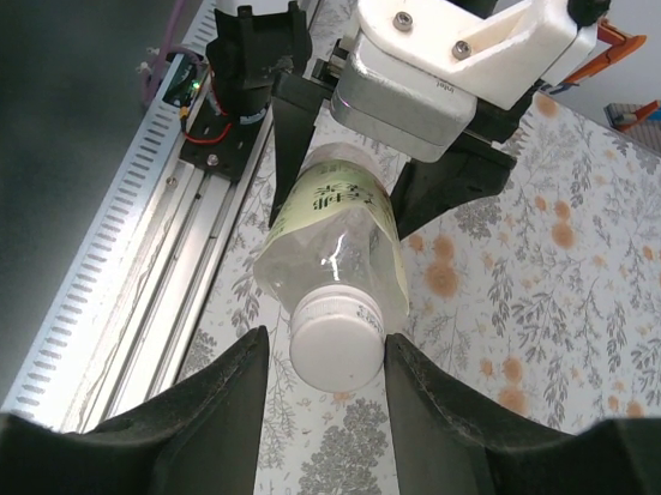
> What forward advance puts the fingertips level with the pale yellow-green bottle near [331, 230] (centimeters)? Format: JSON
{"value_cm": 4.7}
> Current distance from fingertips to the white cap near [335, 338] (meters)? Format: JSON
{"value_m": 0.004}
